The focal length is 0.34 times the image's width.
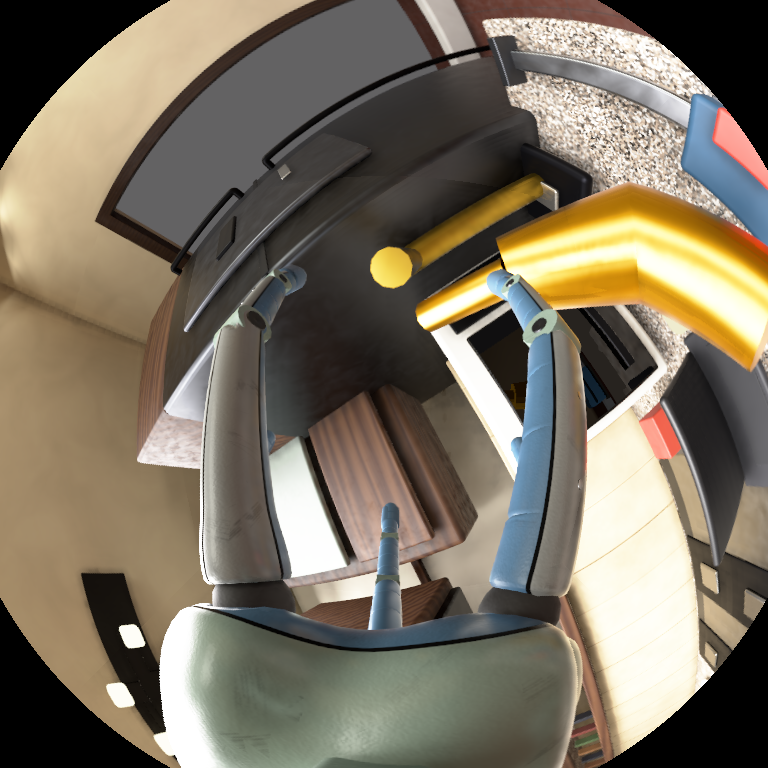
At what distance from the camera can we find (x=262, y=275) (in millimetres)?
395

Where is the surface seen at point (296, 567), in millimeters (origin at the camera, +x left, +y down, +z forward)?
(345, 723, 830)

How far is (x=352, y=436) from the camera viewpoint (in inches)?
33.90

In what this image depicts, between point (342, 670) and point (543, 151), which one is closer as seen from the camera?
point (342, 670)

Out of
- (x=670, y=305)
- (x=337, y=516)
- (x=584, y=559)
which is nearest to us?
(x=670, y=305)

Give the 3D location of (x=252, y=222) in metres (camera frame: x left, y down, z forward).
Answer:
(0.297, -0.364, 0.469)

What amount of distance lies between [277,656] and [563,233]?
234 millimetres

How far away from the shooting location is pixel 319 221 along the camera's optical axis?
371 mm

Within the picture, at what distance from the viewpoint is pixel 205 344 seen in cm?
45.6

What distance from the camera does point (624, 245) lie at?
0.366ft

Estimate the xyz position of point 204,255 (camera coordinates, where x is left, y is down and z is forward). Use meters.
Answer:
(0.538, -0.385, 0.601)

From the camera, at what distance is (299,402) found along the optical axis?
30.44 inches

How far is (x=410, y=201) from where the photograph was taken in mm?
372

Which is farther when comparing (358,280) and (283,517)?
(283,517)

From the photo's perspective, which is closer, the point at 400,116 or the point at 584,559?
the point at 400,116

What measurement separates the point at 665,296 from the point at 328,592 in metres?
1.877

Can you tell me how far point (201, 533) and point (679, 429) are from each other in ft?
1.232

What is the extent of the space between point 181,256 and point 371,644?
117.1 centimetres

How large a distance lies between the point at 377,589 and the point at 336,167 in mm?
581

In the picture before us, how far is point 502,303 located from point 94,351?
2184 millimetres

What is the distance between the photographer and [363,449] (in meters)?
0.831

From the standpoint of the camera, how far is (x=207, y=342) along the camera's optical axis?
0.453 metres

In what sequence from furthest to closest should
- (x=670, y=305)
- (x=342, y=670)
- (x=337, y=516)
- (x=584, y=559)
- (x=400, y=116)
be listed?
(x=337, y=516) > (x=584, y=559) > (x=400, y=116) > (x=670, y=305) > (x=342, y=670)
